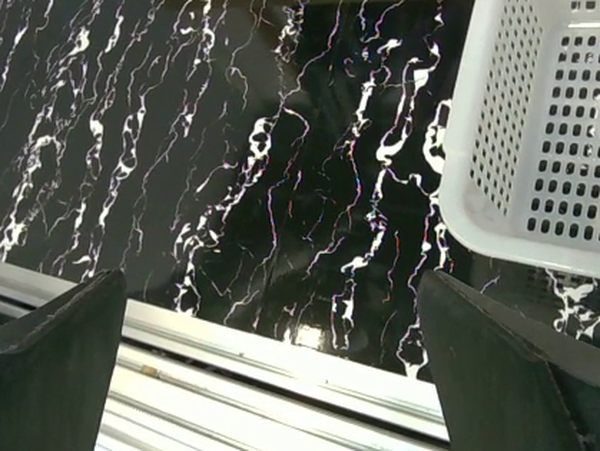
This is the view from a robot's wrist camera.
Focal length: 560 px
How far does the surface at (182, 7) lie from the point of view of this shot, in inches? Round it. It's 25 in away.
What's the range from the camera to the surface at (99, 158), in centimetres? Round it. The surface at (99, 158) sits about 61 cm away.
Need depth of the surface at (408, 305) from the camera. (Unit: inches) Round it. It's roughly 17 in from the lens.
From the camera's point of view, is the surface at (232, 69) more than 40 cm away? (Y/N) Y
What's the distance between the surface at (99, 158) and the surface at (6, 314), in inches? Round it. 8 in
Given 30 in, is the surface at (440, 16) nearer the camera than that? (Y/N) Y
